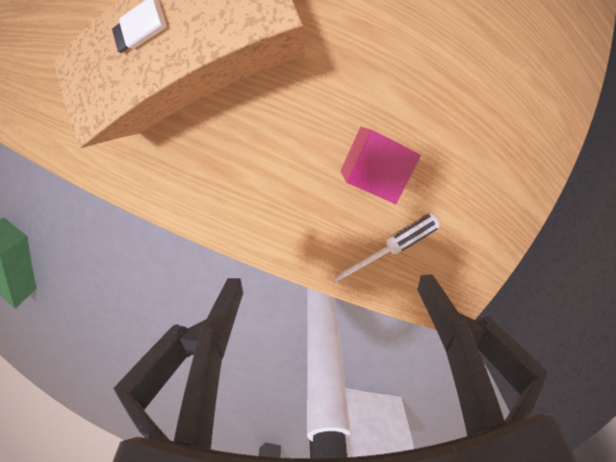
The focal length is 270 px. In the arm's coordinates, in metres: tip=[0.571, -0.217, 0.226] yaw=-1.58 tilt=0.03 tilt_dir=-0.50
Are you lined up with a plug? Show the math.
Plug: at (139, 25)
Going straight down, the gripper lands at: (321, 204)
Gap right in the image: about -0.112 m
Gap up in the image: about 0.157 m
Image right, in the arm's axes = (cos(yaw), sin(yaw)) = (cos(-1.58), sin(-1.58)) = (-0.009, -1.000)
Image up, in the arm's axes = (-sin(yaw), cos(yaw)) = (1.000, -0.009)
Move = gap right * image right + gap up * image up = -0.112 * (-0.009, -1.000) + 0.157 * (1.000, -0.009) = (0.158, 0.111) m
Target = tip + move = (0.571, -0.217) + (0.158, 0.111) = (0.729, -0.106) m
Length of the move = sqrt(0.158^2 + 0.111^2) = 0.193 m
Lined up (within 0.02 m)? 0.193 >= 0.02, so no
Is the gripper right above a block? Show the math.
Block: at (378, 165)
Going straight down, the gripper lands at: (321, 204)
Gap right in the image: about 0.043 m
Gap up in the image: about 0.048 m
Image right, in the arm's axes = (cos(yaw), sin(yaw)) = (cos(-1.58), sin(-1.58)) = (-0.009, -1.000)
Image up, in the arm's axes = (-sin(yaw), cos(yaw)) = (1.000, -0.009)
Move = gap right * image right + gap up * image up = 0.043 * (-0.009, -1.000) + 0.048 * (1.000, -0.009) = (0.048, -0.043) m
Target = tip + move = (0.571, -0.217) + (0.048, -0.043) = (0.619, -0.260) m
Length of the move = sqrt(0.048^2 + (-0.043)^2) = 0.064 m
Lined up (within 0.02 m)? 0.064 >= 0.02, so no
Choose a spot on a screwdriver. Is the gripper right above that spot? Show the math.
Screwdriver: at (399, 241)
Going straight down, the gripper lands at: (321, 204)
Gap right in the image: about 0.078 m
Gap up in the image: about -0.033 m
Image right, in the arm's axes = (cos(yaw), sin(yaw)) = (cos(-1.58), sin(-1.58)) = (-0.009, -1.000)
Image up, in the arm's axes = (-sin(yaw), cos(yaw)) = (1.000, -0.009)
Move = gap right * image right + gap up * image up = 0.078 * (-0.009, -1.000) + (-0.033) * (1.000, -0.009) = (-0.034, -0.078) m
Target = tip + move = (0.571, -0.217) + (-0.034, -0.078) = (0.537, -0.295) m
Length of the move = sqrt((-0.034)^2 + (-0.078)^2) = 0.085 m
Lined up (within 0.02 m)? 0.085 >= 0.02, so no
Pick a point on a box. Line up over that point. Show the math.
Box: at (169, 62)
Going straight down, the gripper lands at: (321, 204)
Gap right in the image: about -0.095 m
Gap up in the image: about 0.129 m
Image right, in the arm's axes = (cos(yaw), sin(yaw)) = (cos(-1.58), sin(-1.58)) = (-0.009, -1.000)
Image up, in the arm's axes = (-sin(yaw), cos(yaw)) = (1.000, -0.009)
Move = gap right * image right + gap up * image up = -0.095 * (-0.009, -1.000) + 0.129 * (1.000, -0.009) = (0.130, 0.094) m
Target = tip + move = (0.571, -0.217) + (0.130, 0.094) = (0.701, -0.123) m
Length of the move = sqrt(0.130^2 + 0.094^2) = 0.160 m
Lined up before the move (within 0.02 m)? 0.160 >= 0.02, so no
